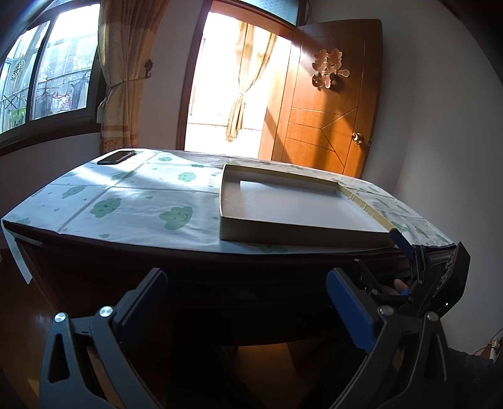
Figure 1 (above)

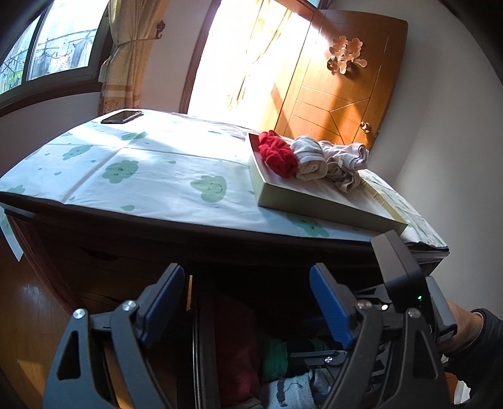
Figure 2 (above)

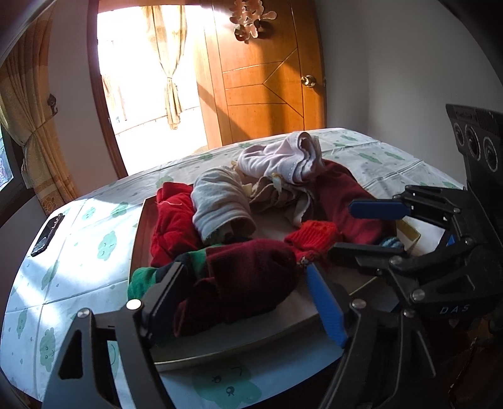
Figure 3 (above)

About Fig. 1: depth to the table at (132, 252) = 16.1 centimeters
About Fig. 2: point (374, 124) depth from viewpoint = 78.9 centimeters
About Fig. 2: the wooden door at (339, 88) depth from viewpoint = 87.7 centimeters
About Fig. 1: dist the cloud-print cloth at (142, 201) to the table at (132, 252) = 10.8 centimeters
